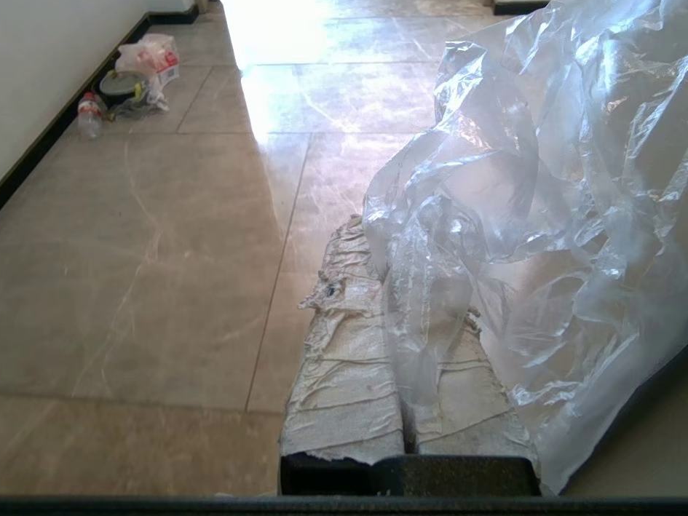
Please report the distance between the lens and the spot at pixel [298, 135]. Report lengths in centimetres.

I'd estimate 131.6 centimetres.

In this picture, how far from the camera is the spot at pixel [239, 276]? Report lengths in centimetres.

It's 98.3 centimetres away.

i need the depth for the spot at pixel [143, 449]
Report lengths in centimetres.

Estimated at 75.1 centimetres.

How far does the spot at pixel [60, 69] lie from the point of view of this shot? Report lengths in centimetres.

It's roughly 139.6 centimetres from the lens.

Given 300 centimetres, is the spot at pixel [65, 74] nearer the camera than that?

yes

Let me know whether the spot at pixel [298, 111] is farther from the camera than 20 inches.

yes

